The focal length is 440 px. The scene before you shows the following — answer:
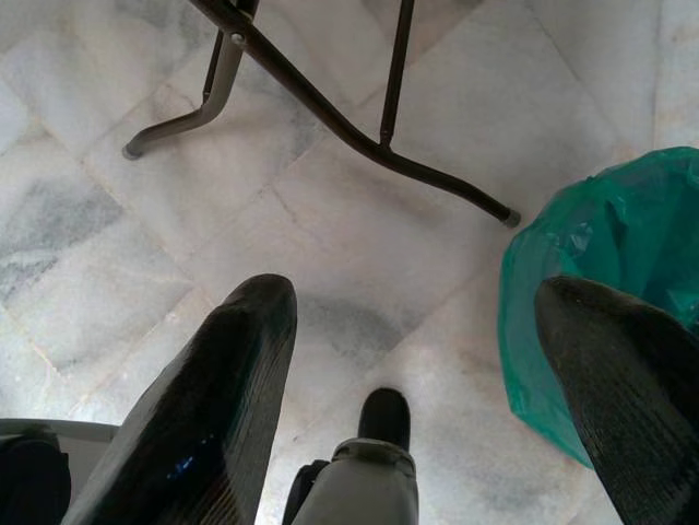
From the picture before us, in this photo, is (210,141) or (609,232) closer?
(609,232)

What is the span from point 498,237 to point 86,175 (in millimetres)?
696

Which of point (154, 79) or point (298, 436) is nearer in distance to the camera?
point (298, 436)

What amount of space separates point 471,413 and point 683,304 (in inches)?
11.63

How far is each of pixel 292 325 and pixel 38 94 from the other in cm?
95.8

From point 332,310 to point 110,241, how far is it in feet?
1.280

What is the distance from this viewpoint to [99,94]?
0.790m

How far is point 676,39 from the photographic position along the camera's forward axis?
2.372 ft

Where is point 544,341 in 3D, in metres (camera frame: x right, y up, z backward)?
(0.043, -0.019, -0.097)

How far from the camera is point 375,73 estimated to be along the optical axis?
73.5cm

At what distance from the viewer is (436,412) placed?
628 millimetres

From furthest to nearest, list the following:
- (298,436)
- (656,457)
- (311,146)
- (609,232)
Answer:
(311,146), (298,436), (609,232), (656,457)

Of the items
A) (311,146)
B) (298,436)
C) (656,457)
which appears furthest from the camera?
(311,146)

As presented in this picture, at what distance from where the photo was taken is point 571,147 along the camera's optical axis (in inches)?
27.14

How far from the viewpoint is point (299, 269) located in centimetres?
68.5

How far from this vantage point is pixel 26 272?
2.400ft

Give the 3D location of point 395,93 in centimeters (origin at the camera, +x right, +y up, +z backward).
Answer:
(5.9, 21.4, -57.5)

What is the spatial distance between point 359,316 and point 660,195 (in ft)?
1.327

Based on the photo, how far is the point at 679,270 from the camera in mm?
459

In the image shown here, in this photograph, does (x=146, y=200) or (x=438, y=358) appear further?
(x=146, y=200)

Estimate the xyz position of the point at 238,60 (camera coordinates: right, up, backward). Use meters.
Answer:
(-0.116, 0.204, -0.456)

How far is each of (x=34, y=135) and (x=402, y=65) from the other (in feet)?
2.200

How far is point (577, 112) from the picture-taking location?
0.701 m
